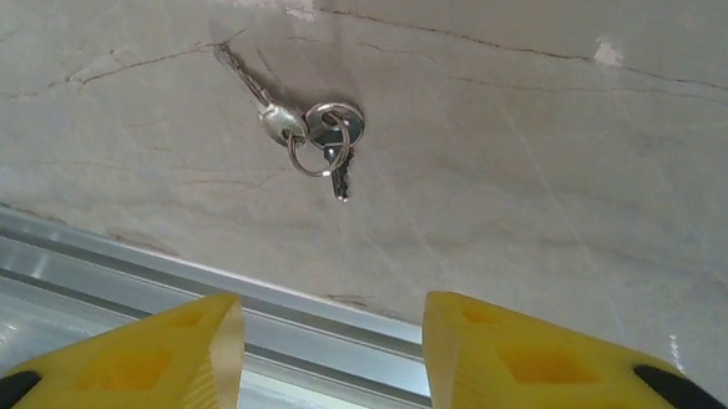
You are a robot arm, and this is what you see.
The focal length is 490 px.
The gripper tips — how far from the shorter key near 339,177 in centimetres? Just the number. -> 4.0
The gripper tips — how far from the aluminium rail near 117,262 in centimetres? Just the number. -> 11.5
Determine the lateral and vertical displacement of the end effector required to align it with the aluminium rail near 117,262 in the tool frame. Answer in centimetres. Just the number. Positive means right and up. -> (-7.7, -4.9)
